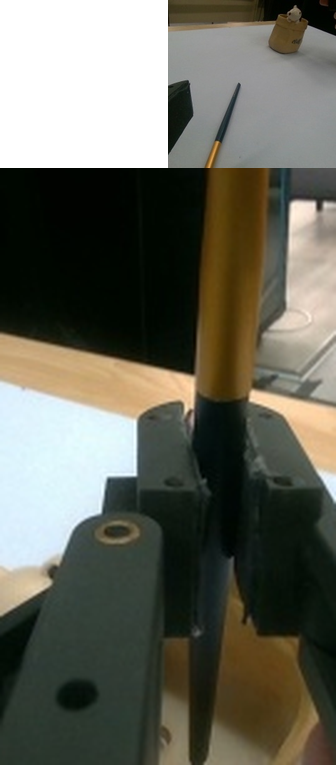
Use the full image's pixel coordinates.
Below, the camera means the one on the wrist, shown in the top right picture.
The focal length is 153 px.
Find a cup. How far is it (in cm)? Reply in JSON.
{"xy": [286, 36], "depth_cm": 34.8}
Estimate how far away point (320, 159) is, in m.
0.159
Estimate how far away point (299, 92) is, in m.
0.252
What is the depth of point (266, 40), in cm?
43.3
